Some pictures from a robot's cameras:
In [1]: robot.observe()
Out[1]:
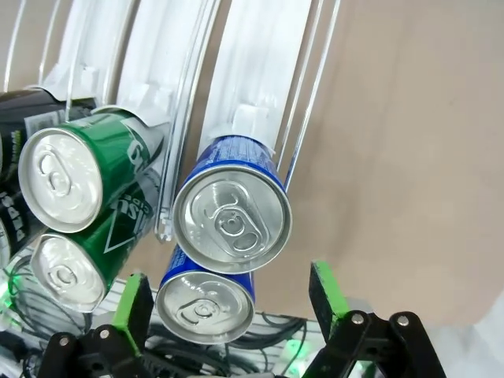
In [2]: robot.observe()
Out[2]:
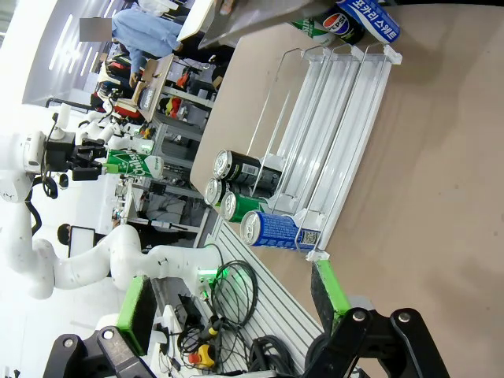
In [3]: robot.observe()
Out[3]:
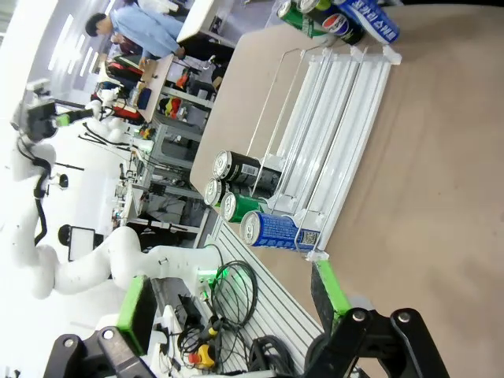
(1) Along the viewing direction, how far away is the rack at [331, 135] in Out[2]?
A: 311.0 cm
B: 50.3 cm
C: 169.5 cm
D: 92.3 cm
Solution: B
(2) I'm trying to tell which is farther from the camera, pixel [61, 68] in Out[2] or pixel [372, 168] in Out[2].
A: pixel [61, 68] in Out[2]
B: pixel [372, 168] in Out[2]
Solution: A
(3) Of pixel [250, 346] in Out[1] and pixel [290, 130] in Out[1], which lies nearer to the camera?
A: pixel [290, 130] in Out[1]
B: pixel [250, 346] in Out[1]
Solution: A
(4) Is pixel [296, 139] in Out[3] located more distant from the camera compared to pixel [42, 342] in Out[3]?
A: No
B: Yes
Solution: A
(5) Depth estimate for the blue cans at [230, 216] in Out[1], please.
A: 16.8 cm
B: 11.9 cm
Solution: B
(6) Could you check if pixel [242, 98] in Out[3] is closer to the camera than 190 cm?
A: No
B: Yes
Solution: B
